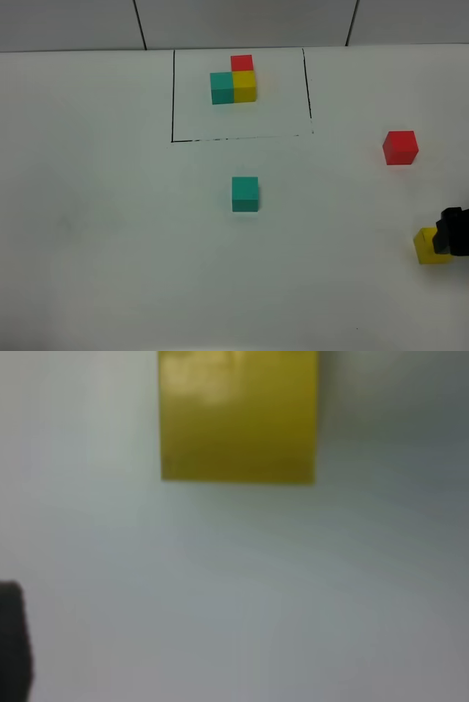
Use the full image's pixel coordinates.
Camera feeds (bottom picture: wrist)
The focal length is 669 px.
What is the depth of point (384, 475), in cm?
20.5
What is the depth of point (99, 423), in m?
0.21
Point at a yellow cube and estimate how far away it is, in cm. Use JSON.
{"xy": [239, 404], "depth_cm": 16.6}
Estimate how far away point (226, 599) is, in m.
0.21
